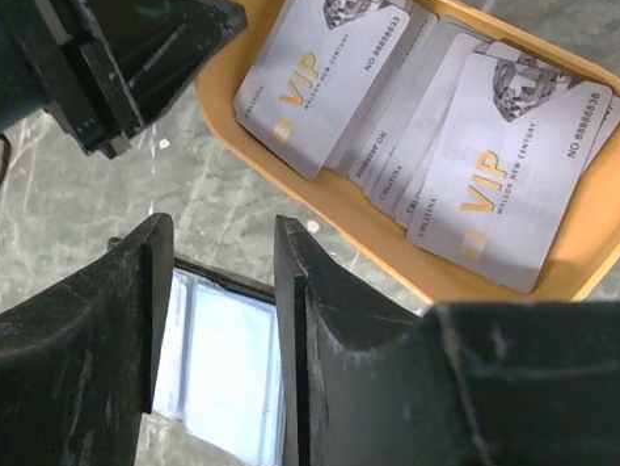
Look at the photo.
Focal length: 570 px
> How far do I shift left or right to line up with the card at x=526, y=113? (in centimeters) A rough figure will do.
12 cm right.
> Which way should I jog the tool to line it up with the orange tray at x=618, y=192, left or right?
Right.
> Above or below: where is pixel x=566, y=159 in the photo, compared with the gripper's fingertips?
Above.
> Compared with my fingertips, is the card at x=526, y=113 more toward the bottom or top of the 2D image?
Top.
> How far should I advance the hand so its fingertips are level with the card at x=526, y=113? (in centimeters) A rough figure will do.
Roughly 7 cm.
